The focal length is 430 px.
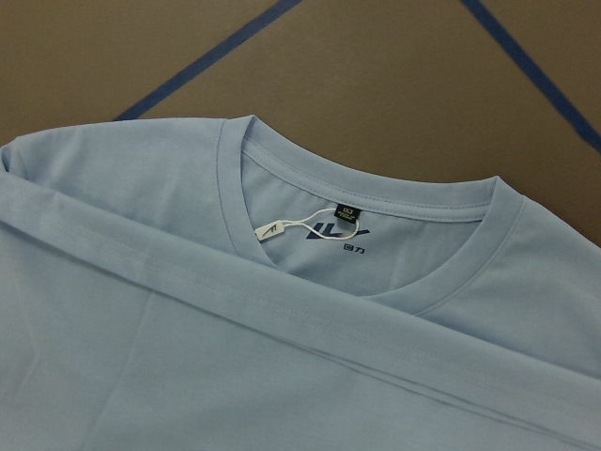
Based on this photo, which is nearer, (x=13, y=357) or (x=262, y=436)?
(x=262, y=436)

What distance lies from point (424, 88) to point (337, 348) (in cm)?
17.6

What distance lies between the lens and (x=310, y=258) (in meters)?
0.28

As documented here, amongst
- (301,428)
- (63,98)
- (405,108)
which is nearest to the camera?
(301,428)

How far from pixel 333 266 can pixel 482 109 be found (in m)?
0.14

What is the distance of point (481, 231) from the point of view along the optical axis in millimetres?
270

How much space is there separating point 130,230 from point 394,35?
8.73 inches

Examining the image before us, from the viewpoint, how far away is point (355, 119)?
28.8 cm

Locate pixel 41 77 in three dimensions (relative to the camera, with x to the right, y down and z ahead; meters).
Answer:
(-0.191, -0.108, 0.318)

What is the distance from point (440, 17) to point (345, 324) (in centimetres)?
21.3

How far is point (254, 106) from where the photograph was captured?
11.73 inches

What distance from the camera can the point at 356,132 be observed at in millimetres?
287

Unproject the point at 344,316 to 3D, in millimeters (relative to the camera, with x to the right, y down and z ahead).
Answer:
(26, 57, 270)

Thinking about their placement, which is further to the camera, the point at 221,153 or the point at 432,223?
the point at 221,153

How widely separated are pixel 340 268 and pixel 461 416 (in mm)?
112

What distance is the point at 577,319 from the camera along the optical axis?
25.2 centimetres

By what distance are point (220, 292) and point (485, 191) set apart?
0.591 feet

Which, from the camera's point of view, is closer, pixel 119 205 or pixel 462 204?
pixel 462 204

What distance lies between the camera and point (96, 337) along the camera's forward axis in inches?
11.20

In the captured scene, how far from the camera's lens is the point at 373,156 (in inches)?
11.16

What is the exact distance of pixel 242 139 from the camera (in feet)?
0.97

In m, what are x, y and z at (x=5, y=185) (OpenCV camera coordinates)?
(-0.212, -0.028, 0.309)

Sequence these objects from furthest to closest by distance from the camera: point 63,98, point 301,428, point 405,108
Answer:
point 63,98, point 405,108, point 301,428
